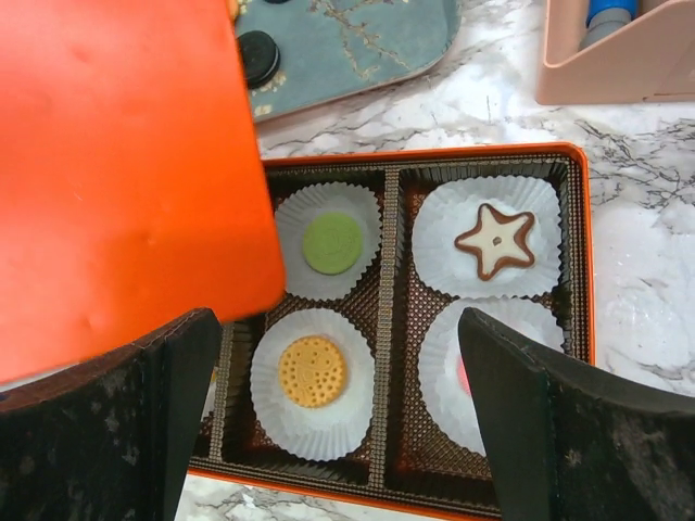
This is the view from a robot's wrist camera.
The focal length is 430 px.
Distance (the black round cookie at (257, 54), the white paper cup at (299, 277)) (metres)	0.19
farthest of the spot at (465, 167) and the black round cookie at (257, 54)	black round cookie at (257, 54)
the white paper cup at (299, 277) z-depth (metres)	0.31
